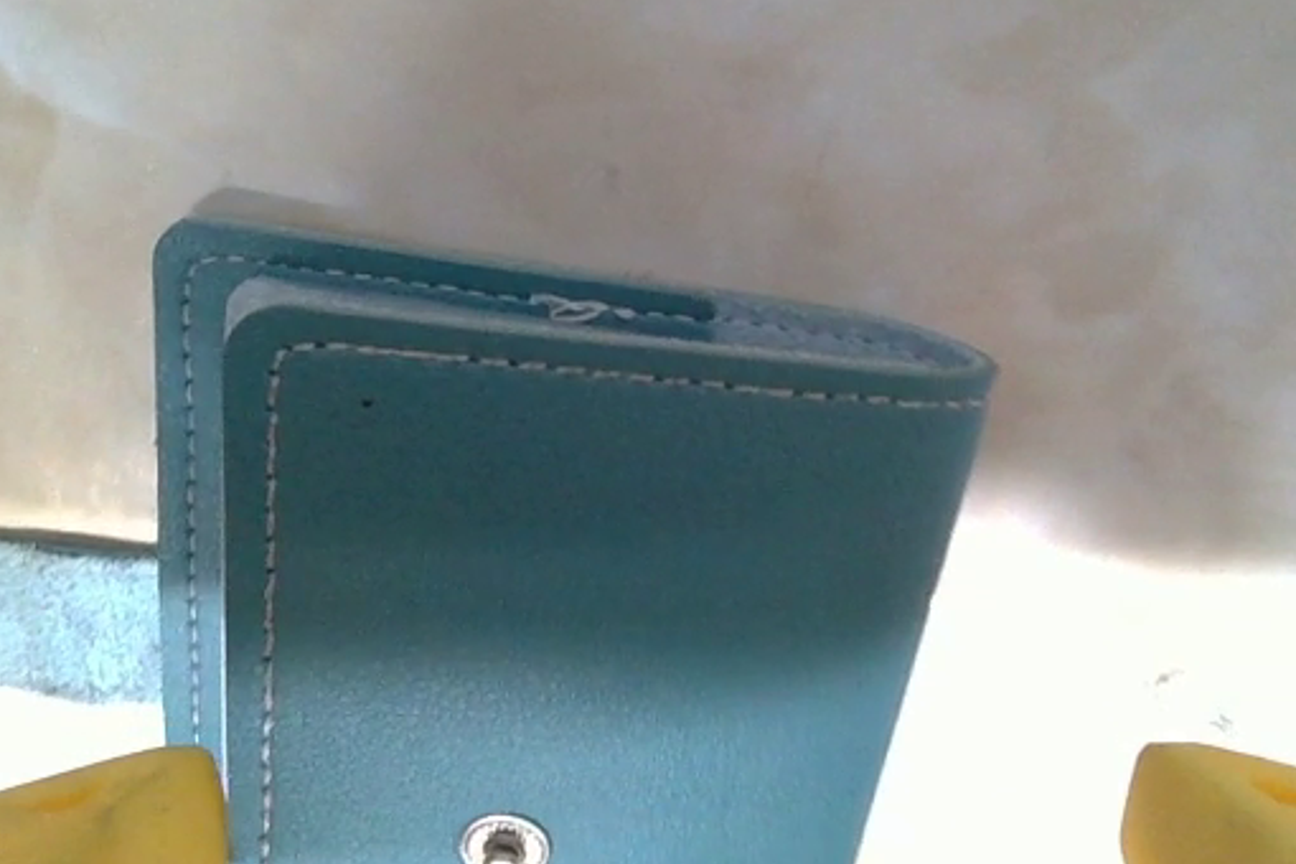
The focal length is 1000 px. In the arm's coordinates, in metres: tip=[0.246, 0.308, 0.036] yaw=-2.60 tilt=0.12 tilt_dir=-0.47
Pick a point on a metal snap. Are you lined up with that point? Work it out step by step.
Metal snap: pixel (504, 847)
Spot straight below the gripper: (678, 785)
Error right in the image ≈ -0.017 m
Error up in the image ≈ -0.006 m
Image right, in the arm's axes = (cos(yaw), sin(yaw)) = (cos(-2.60), sin(-2.60)) = (-0.857, -0.516)
Image up, in the arm's axes = (-sin(yaw), cos(yaw)) = (0.516, -0.857)
Move = error right × image right + error up × image up = -0.017 × (-0.857, -0.516) + (-0.006) × (0.516, -0.857) = (0.011, 0.014) m
New position = tip + move = (0.246, 0.308) + (0.011, 0.014) = (0.257, 0.322) m
Distance to move = √(0.011² + 0.014²) = 0.018 m
Lined up (within 0.02 m)? 0.018 < 0.02, so yes
